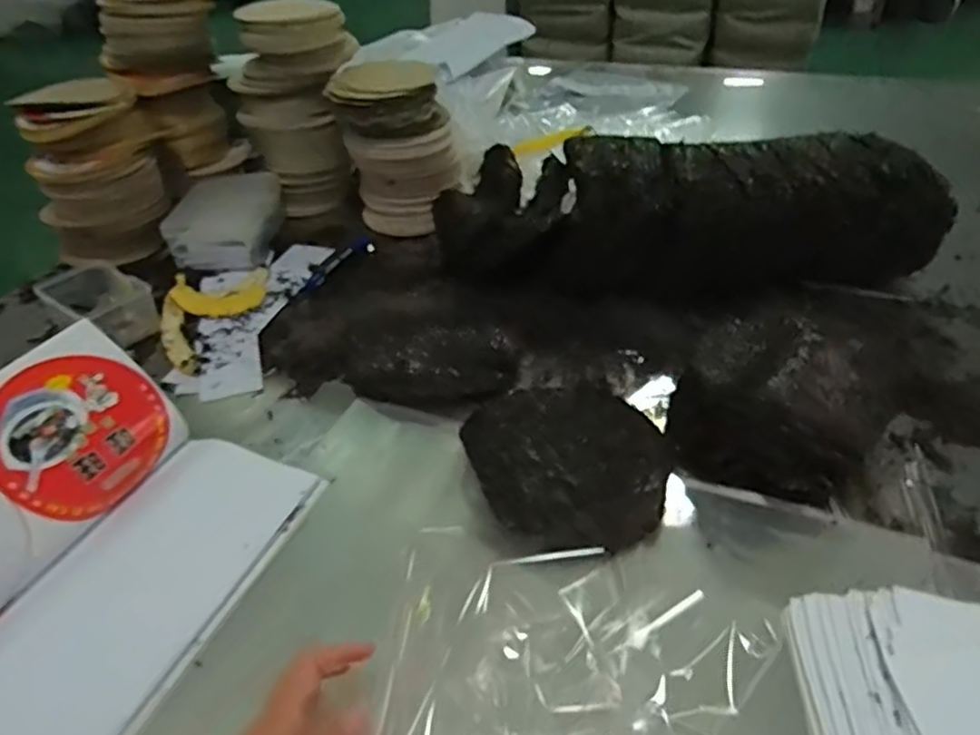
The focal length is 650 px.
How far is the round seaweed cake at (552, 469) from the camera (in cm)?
61.5
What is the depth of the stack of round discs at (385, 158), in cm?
100.2
